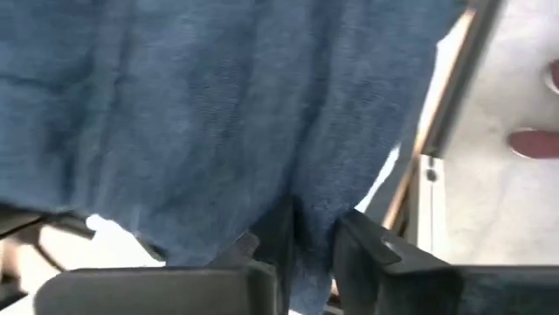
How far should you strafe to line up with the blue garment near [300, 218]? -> The side-to-side move that centers the gripper on the blue garment near [300, 218] is 0.004 meters left.
